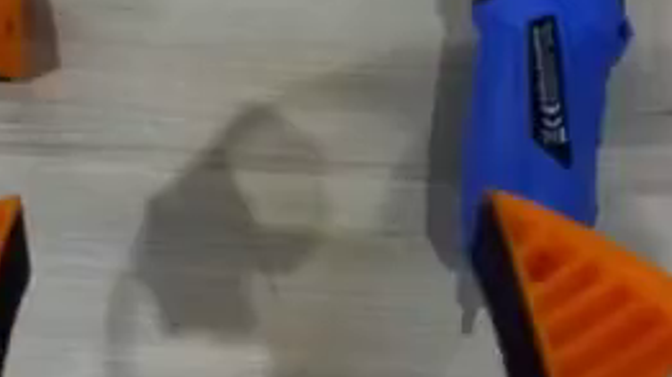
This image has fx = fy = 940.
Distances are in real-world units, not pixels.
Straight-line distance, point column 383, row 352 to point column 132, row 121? 13.4 centimeters.
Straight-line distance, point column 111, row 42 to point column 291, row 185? 9.0 centimeters.
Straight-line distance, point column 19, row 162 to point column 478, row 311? 18.9 centimeters.
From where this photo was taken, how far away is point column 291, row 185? 36.7 centimeters.
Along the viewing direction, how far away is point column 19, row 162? 36.2 centimeters.
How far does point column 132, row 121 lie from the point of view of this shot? 36.3 centimeters.
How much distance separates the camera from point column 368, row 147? 36.8 centimeters.
